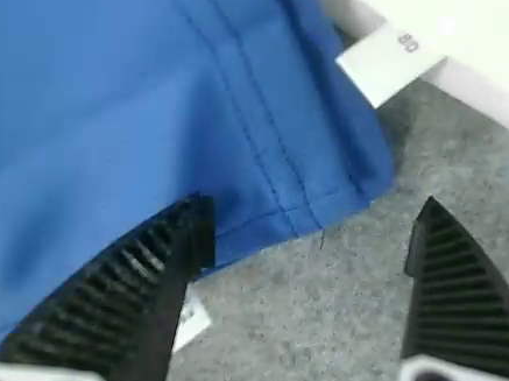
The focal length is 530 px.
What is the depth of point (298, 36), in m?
0.131
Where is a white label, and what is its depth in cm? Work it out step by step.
Pixel: (390, 60)
Edge pixels: (354, 84), (416, 38)
Size in pixels = √((416 − 354)² + (84 − 38)²) = 77 px
Real size ≈ 1.8 cm
Depth = focal length × real size ÷ size in pixels = 530 × 1.8 ÷ 77 = 12.4 cm
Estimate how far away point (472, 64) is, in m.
0.123
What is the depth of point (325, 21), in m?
0.129
